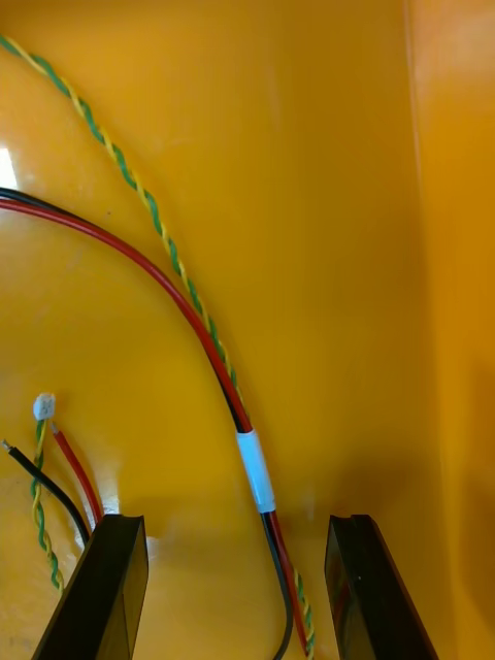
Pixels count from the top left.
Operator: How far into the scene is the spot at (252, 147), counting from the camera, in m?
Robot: 0.081 m.
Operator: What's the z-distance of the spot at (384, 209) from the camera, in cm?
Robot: 8.5 cm.
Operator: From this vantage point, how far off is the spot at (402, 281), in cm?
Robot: 9.0 cm.
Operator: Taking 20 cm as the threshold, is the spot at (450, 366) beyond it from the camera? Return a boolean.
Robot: False
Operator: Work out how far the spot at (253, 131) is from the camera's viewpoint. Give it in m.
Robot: 0.080 m.
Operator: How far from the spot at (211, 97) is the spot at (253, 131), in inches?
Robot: 0.4 in.
